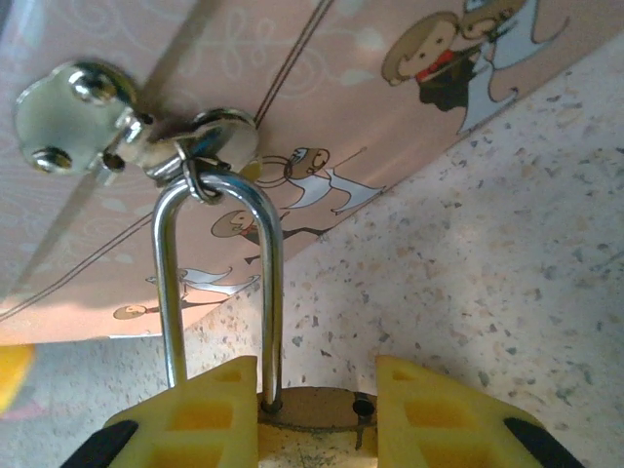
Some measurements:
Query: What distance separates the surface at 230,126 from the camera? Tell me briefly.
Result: The surface at 230,126 is at a depth of 0.061 metres.
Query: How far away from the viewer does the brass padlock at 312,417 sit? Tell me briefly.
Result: The brass padlock at 312,417 sits 0.081 metres from the camera.
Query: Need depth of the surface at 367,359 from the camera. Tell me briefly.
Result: The camera is separated from the surface at 367,359 by 0.104 metres.
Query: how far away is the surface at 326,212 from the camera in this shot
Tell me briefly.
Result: The distance between the lens and the surface at 326,212 is 0.103 metres.
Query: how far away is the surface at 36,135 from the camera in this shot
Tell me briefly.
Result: The surface at 36,135 lies at roughly 0.052 metres from the camera.
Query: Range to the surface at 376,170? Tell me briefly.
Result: The surface at 376,170 is at a depth of 0.089 metres.
